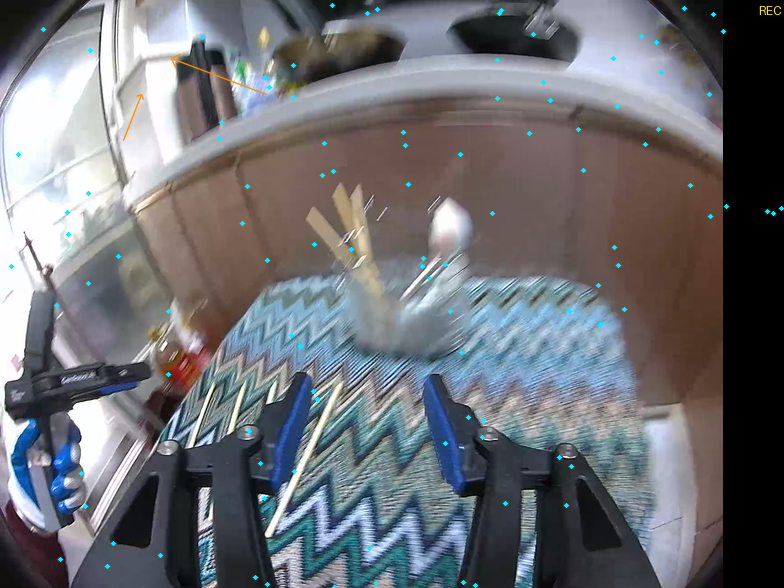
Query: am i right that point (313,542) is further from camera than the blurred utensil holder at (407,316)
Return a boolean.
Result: False
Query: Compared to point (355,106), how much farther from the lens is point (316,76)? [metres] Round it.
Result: My estimate is 0.16 meters.
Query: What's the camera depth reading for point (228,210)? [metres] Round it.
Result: Depth: 0.51 meters.
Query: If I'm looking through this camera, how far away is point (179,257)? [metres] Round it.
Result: The depth is 0.67 meters.
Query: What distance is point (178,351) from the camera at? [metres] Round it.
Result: It's roughly 0.85 meters from the lens.
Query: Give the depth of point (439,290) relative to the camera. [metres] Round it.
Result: Point (439,290) sits about 0.27 meters away.
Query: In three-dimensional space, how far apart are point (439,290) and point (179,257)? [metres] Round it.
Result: Looks like 0.75 meters.
